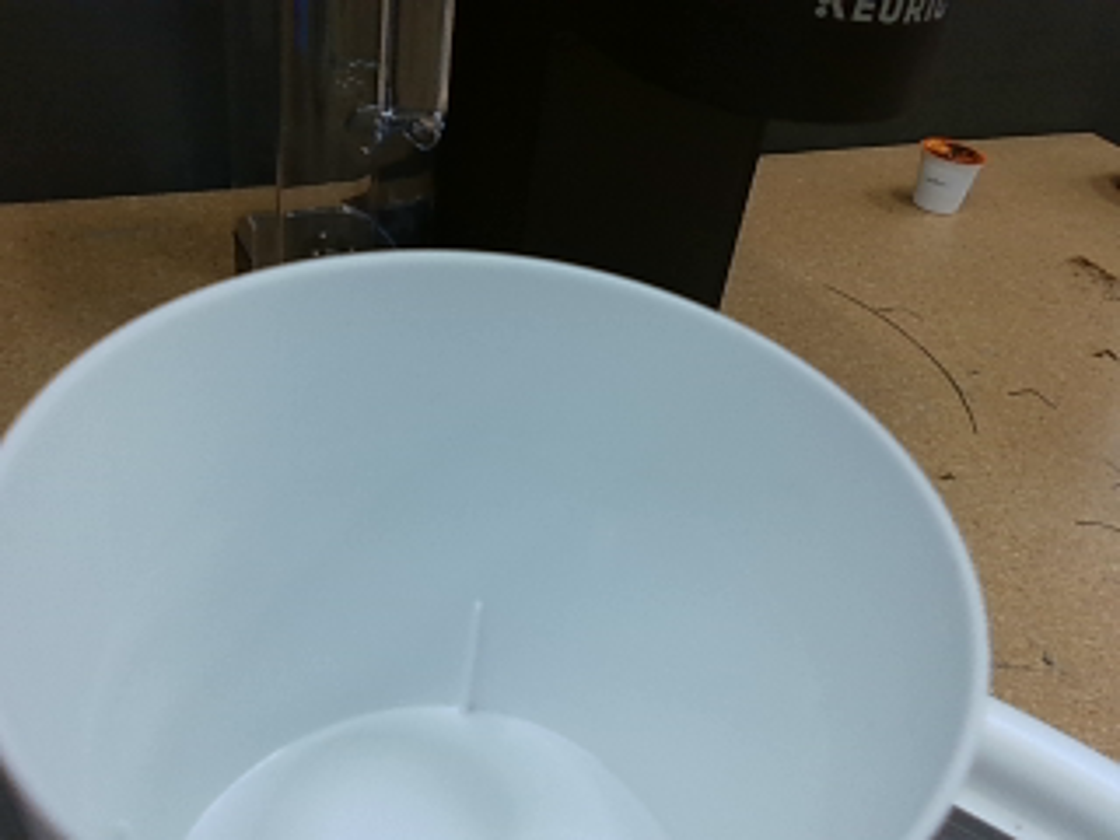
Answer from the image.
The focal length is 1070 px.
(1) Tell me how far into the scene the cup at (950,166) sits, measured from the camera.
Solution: The estimated depth of the cup at (950,166) from the camera is 79.6 centimeters.
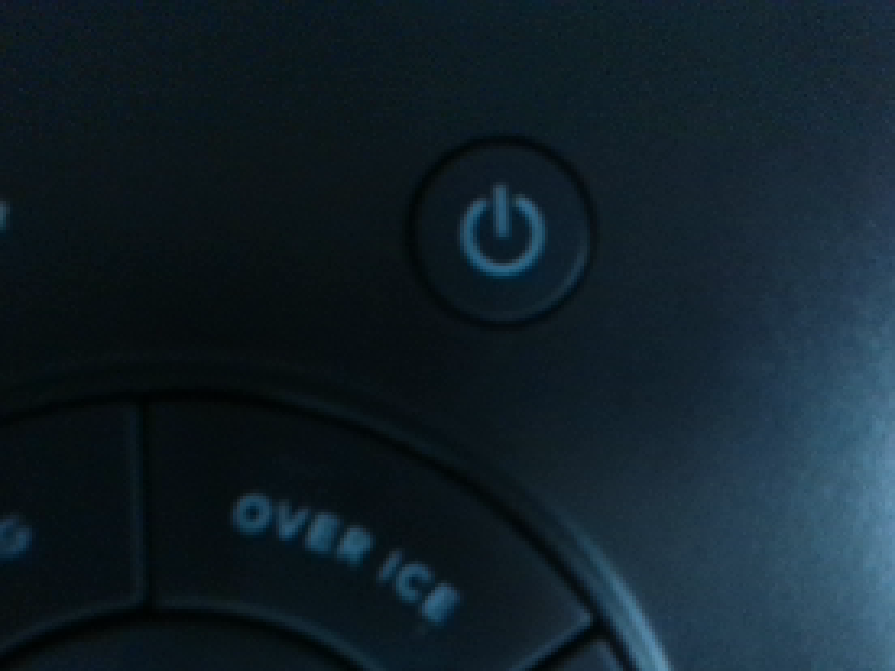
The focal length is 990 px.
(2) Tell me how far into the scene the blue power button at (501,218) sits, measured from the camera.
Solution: The estimated depth of the blue power button at (501,218) from the camera is 6.5 centimeters.
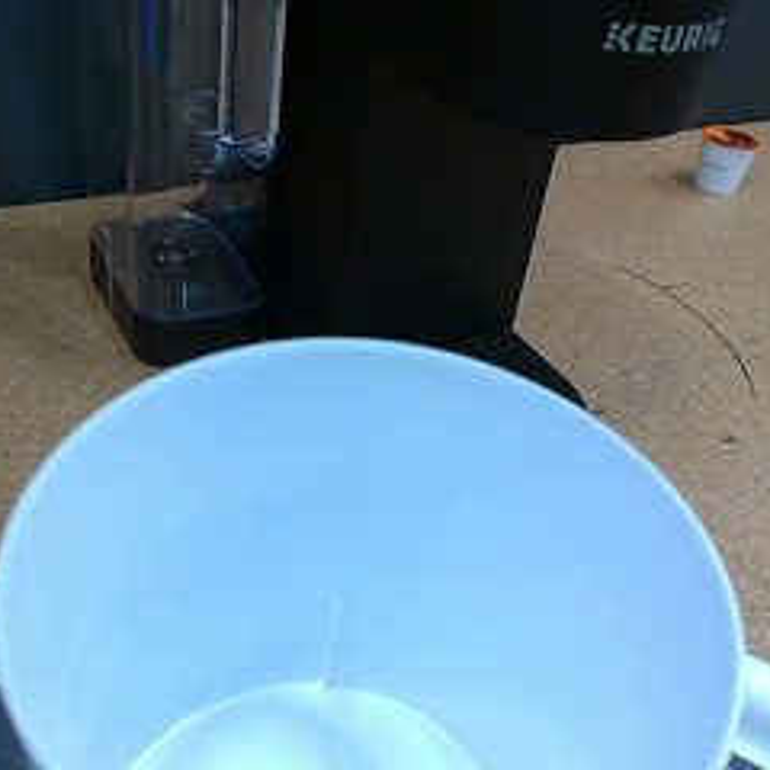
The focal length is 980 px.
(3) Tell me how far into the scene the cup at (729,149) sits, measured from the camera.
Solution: The estimated depth of the cup at (729,149) from the camera is 80.3 centimeters.
